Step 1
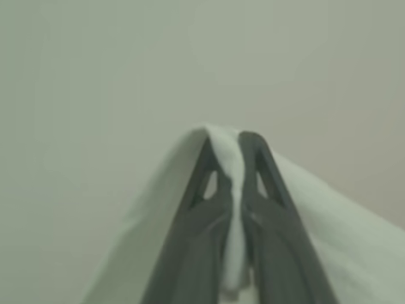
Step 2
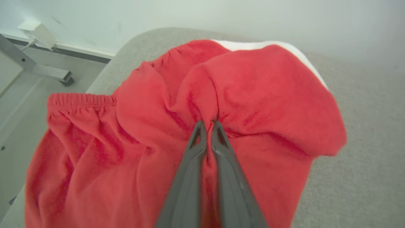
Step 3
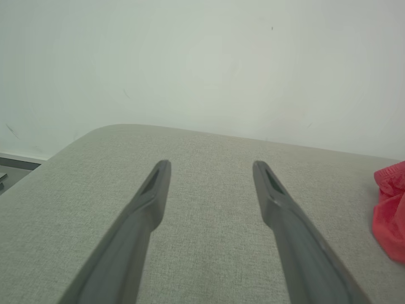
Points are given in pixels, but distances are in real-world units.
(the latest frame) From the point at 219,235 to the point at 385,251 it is 19.7 cm.
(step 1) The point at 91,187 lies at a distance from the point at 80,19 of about 9.7 cm.
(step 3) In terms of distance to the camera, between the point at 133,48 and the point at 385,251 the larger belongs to the point at 133,48.
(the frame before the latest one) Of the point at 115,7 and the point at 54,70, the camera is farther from the point at 54,70.
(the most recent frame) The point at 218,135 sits 47.6 cm from the camera.
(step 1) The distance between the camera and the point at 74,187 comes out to 24.9 cm.
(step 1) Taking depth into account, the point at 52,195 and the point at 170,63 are 10.5 cm apart.
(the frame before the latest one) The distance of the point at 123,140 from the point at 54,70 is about 69.2 cm.
